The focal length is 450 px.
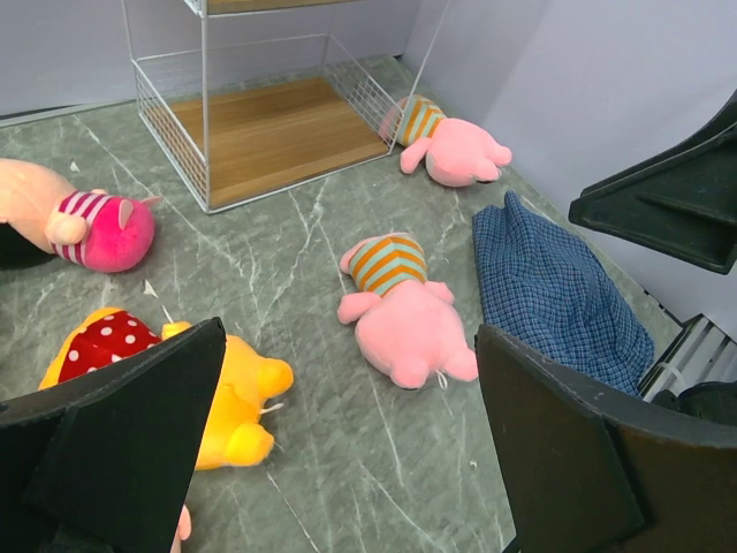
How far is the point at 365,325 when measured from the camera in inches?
17.82

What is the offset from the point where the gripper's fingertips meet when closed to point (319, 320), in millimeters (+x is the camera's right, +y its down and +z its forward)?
(-47, 29, 359)

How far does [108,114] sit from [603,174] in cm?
73.3

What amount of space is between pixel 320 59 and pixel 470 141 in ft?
1.011

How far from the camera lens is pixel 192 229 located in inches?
20.85

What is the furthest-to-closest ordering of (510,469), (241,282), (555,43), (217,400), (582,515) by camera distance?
(555,43) > (241,282) > (217,400) > (510,469) > (582,515)

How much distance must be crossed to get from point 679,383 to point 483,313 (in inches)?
11.52

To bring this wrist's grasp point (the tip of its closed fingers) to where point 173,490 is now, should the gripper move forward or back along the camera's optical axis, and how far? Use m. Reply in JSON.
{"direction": "back", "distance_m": 0.037}

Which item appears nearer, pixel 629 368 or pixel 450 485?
pixel 450 485

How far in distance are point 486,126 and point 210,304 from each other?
2.005 feet

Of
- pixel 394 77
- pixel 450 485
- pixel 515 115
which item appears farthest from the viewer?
pixel 394 77

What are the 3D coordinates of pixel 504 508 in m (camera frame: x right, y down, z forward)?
(0.138, 0.230, 0.448)

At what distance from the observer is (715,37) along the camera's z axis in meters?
0.547

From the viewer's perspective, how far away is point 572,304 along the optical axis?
1.850ft

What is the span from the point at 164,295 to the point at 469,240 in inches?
15.99

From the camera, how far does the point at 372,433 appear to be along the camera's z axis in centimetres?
45.4

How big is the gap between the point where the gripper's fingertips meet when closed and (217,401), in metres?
0.242

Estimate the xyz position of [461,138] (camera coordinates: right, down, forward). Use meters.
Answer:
(0.135, -0.201, 0.643)

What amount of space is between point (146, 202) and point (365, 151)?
318 millimetres

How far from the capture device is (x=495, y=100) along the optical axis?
79.9cm

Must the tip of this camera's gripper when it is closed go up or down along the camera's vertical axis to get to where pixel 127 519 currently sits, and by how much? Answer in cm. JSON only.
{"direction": "down", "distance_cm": 3.1}

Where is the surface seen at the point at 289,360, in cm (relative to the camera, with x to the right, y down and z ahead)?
(-8.1, 8.4, 47.3)

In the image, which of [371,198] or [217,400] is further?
[371,198]

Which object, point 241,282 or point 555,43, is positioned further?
point 555,43

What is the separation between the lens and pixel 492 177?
637 millimetres

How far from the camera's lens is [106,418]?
0.275 feet

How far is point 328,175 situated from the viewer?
0.640 metres
